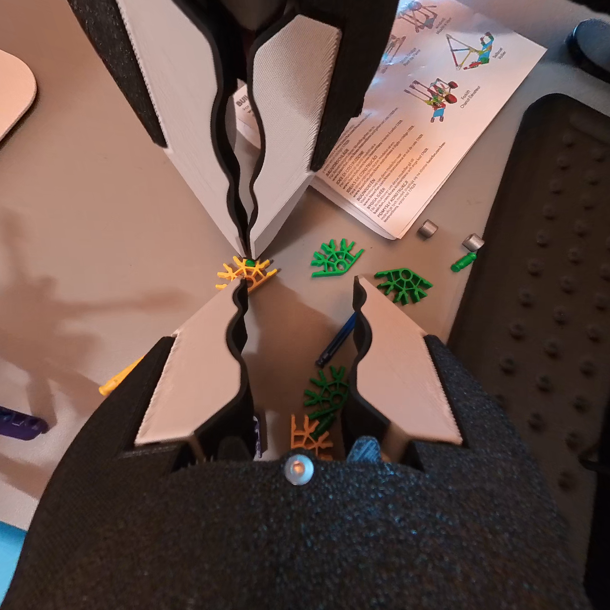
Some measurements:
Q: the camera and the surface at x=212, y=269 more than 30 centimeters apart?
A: no
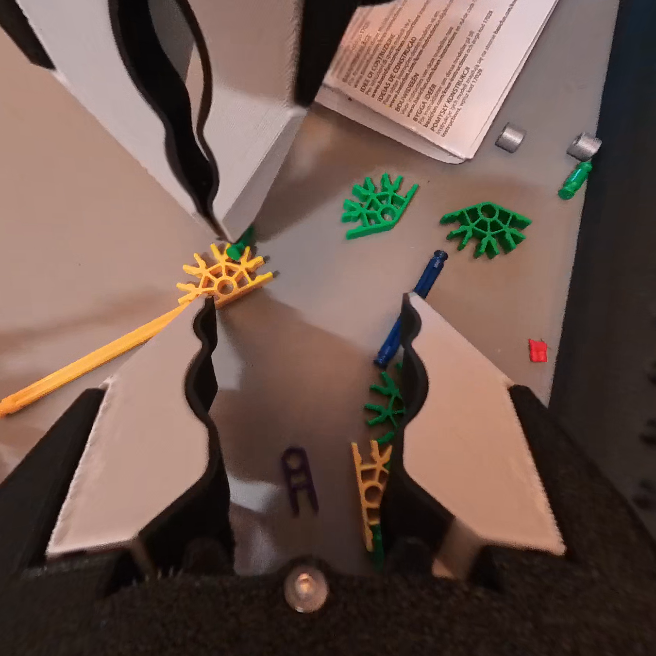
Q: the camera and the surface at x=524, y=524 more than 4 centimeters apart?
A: yes
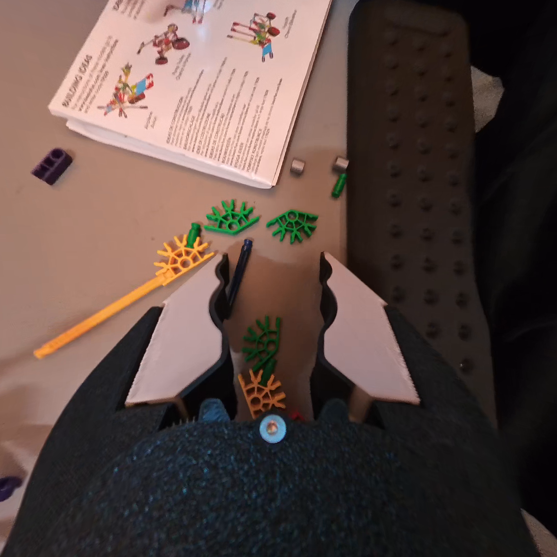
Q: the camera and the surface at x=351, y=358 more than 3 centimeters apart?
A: yes
